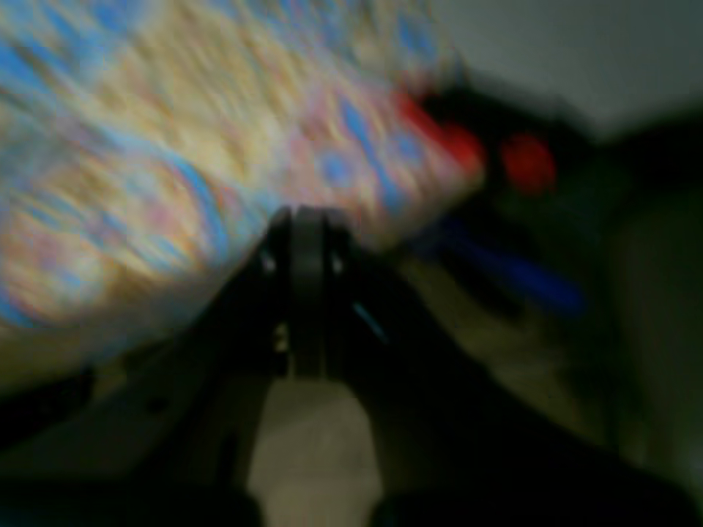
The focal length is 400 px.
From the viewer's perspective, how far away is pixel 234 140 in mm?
186

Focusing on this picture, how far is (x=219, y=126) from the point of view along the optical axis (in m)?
0.19

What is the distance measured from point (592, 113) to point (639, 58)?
0.09 m

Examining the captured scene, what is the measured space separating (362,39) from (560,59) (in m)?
0.14

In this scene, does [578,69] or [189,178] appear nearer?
[189,178]

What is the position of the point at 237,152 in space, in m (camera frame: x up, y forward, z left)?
(0.052, 0.185, 0.054)

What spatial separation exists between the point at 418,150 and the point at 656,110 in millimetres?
192

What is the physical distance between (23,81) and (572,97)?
302 millimetres

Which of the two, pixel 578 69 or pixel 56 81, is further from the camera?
pixel 578 69

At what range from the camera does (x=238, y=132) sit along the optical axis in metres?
0.19

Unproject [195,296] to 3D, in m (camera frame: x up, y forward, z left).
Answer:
(-0.015, 0.178, 0.072)

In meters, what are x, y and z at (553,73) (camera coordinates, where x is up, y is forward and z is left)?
(0.122, 0.270, -0.129)

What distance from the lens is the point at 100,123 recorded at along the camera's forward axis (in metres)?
0.17

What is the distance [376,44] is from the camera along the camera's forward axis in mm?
231

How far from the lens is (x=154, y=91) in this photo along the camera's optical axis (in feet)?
0.59

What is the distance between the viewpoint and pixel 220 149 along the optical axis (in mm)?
183

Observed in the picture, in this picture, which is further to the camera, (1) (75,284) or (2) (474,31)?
(2) (474,31)

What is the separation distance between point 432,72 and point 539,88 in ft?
0.24

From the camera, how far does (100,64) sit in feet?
0.58

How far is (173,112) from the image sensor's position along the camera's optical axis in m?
0.18

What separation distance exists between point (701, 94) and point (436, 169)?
0.24 m
